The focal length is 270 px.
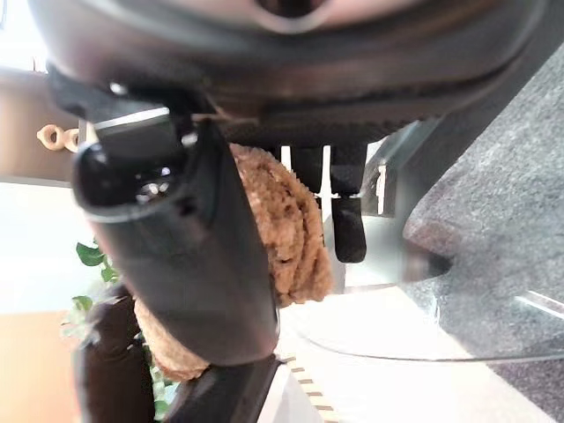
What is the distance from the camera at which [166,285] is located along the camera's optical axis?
0.216ft

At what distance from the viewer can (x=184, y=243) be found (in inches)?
2.24

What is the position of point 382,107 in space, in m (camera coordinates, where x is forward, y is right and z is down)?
(0.061, 0.023, -0.025)

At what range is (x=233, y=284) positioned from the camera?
0.239 feet

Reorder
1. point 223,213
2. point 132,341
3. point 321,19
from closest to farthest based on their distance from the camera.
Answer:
1. point 321,19
2. point 223,213
3. point 132,341

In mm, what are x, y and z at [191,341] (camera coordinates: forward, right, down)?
(88, -30, 40)

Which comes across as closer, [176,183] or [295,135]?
[176,183]

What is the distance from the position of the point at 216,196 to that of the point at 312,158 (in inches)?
2.72

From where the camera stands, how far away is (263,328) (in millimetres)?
98

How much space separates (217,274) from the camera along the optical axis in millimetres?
68

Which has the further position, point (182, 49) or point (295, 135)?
point (295, 135)

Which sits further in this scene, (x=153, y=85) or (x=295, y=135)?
(x=295, y=135)

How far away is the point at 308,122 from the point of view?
0.065 meters

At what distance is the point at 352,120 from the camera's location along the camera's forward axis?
0.065 meters

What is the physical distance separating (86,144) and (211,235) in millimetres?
33

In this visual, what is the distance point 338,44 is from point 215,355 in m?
0.099

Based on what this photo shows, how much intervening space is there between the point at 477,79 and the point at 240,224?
2.25 inches

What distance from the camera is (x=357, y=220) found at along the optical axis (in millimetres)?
142

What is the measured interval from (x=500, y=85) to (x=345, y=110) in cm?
26.6

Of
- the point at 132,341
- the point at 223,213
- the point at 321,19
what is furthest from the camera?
the point at 132,341

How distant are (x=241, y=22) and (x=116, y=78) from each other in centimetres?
2.5

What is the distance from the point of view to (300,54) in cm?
4.6

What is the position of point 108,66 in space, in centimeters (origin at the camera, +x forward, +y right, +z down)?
(4.7, -3.0, -2.7)
